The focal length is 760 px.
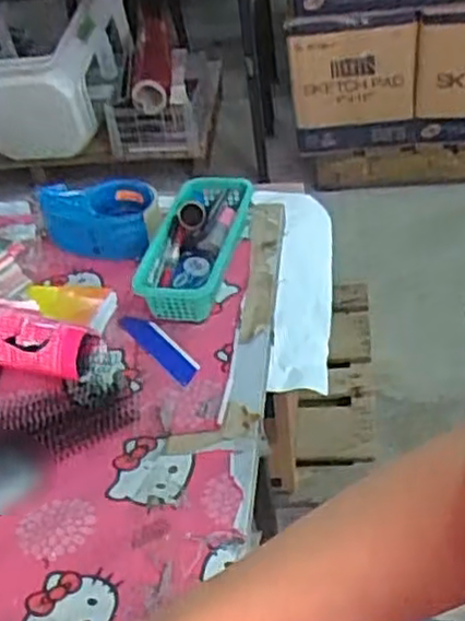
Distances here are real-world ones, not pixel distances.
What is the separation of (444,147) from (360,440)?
1.052m

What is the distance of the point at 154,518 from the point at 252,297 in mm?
296

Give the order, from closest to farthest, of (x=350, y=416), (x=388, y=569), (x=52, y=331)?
1. (x=388, y=569)
2. (x=52, y=331)
3. (x=350, y=416)

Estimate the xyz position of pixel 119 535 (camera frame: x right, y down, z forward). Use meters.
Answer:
(-0.094, 0.188, 0.616)

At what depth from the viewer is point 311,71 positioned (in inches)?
82.28

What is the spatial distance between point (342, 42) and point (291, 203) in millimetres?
670

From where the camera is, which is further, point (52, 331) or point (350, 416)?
point (350, 416)

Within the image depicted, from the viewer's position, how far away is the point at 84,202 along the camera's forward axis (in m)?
0.932

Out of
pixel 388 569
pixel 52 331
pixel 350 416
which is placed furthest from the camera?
pixel 350 416

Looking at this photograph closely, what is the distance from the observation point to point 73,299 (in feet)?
2.919

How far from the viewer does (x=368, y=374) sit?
1.618 m

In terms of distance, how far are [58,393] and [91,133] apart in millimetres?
1655

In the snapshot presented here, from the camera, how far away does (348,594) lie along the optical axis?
0.382 meters

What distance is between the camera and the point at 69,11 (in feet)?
7.554

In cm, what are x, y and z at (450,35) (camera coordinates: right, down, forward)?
(55.1, -67.8, 202.9)

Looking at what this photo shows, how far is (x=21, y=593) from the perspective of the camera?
58.2cm

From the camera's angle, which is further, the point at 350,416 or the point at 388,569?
the point at 350,416

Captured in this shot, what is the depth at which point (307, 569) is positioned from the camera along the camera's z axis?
0.385m

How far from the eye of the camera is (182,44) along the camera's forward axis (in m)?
2.523

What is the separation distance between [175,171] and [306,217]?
38.68 inches

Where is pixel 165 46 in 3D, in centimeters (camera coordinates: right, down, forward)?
(-20.1, -77.9, 245.7)

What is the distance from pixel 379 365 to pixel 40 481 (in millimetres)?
1098
